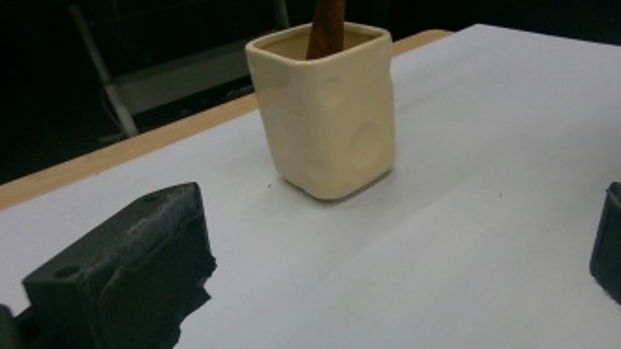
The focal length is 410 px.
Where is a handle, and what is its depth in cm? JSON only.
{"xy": [328, 21], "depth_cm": 26.8}
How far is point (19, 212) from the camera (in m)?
0.331
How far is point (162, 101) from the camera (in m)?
1.589
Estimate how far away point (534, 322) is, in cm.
21.8
